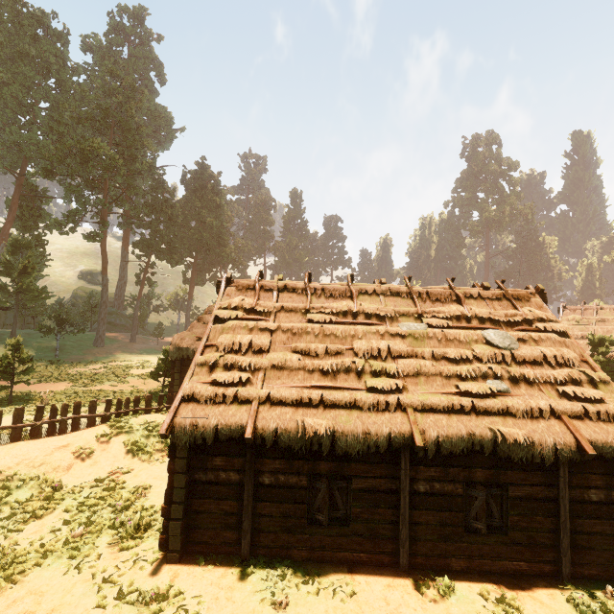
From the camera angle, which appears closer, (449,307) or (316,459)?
(316,459)

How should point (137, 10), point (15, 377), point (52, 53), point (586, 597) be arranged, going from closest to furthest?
1. point (586, 597)
2. point (15, 377)
3. point (52, 53)
4. point (137, 10)

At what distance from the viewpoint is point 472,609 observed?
6582 mm

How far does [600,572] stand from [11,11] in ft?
253

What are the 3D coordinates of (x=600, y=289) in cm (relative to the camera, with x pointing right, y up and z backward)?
(6396, 387, -6700)

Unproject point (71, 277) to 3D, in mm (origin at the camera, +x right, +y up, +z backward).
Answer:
(-54806, 6809, -71438)

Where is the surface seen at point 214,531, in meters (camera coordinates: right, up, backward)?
(-2.38, -5.76, -7.89)

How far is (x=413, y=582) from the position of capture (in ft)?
23.6

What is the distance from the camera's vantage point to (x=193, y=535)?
7895 mm

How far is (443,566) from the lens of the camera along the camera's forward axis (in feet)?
25.4

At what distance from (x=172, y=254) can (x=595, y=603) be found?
49.7 meters

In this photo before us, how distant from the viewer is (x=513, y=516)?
780cm

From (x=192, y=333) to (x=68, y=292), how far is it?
63.8m

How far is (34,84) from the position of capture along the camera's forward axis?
45312 mm

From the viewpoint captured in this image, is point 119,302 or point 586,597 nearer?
point 586,597

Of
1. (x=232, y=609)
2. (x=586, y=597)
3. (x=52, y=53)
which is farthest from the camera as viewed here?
(x=52, y=53)

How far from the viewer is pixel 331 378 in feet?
29.2

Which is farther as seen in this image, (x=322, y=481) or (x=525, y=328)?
(x=525, y=328)

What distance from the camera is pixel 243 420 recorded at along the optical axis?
25.4 feet

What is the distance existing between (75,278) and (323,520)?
84626mm

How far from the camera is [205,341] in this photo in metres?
9.95

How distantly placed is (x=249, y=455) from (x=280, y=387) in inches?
73.7

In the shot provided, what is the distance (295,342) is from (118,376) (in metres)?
21.6
